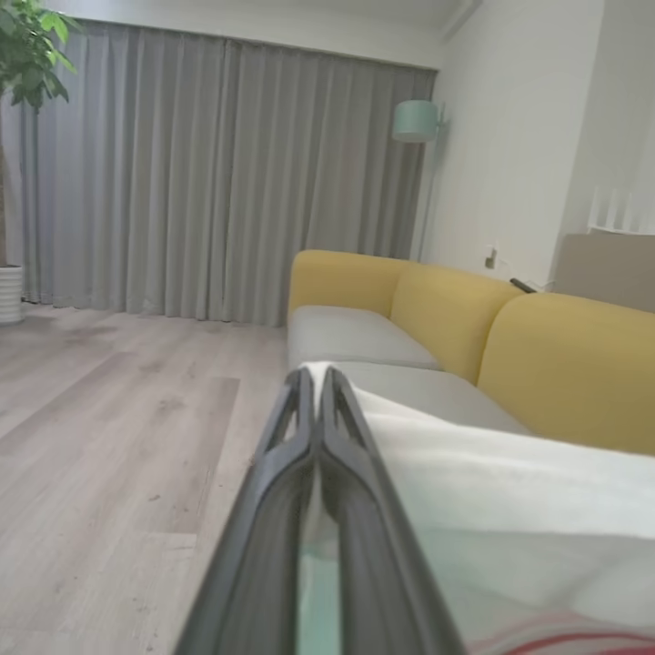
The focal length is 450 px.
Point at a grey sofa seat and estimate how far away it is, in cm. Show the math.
Position in the image: (432, 392)
Endpoints: (349, 362), (521, 423)
Apparent size = sqrt((521 - 349)^2 + (423 - 362)^2) = 182 px
True size ≈ 55.9 cm
Depth = focal length * true size / apparent size = 450 * 55.9 / 182 = 138.2 cm
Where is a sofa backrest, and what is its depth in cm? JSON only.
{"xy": [618, 378], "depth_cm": 94.1}
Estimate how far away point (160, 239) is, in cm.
340.3
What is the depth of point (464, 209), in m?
2.590
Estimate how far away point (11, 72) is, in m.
2.388
